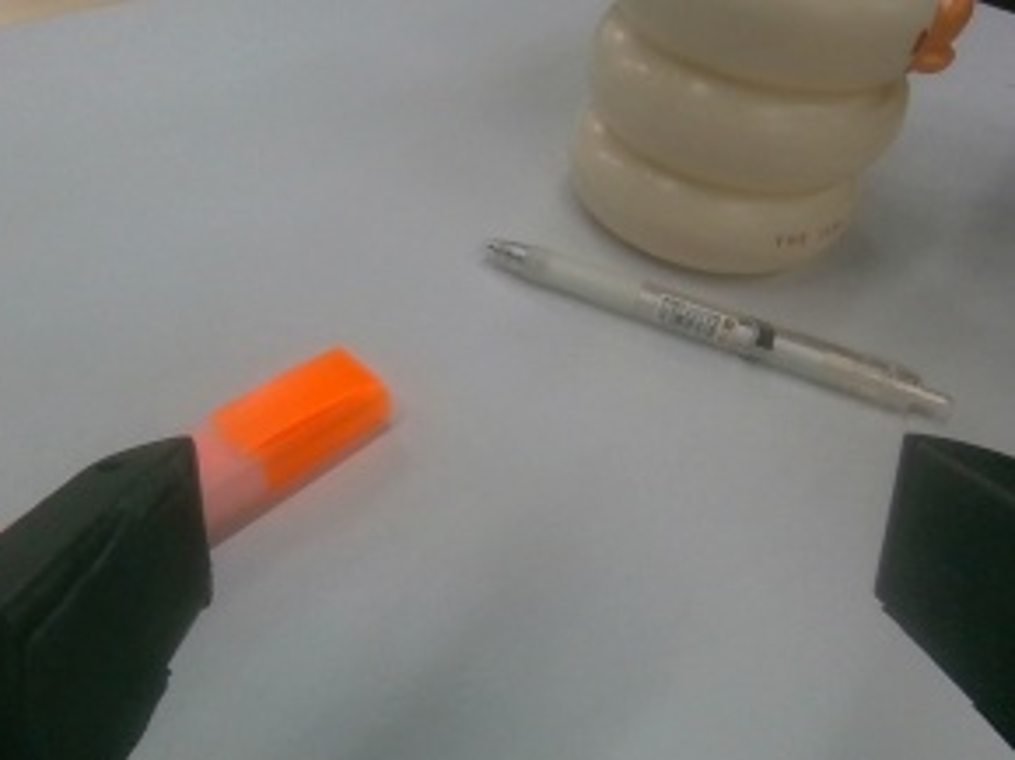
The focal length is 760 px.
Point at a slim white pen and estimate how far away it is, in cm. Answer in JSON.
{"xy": [715, 327], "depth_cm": 23.2}
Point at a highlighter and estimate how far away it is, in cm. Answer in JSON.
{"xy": [299, 422], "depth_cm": 18.5}
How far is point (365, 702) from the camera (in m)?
0.16
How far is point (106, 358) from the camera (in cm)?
21.0
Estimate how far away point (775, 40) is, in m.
0.20
